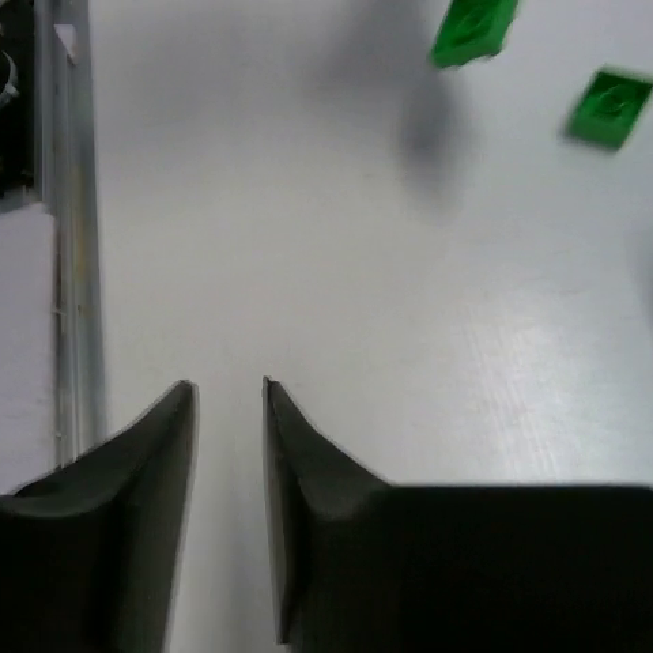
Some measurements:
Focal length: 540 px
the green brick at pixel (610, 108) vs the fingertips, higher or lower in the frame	higher
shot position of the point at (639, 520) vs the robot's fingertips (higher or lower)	lower
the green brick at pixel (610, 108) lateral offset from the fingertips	right: 20 centimeters
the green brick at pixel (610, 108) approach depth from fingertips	20 centimeters
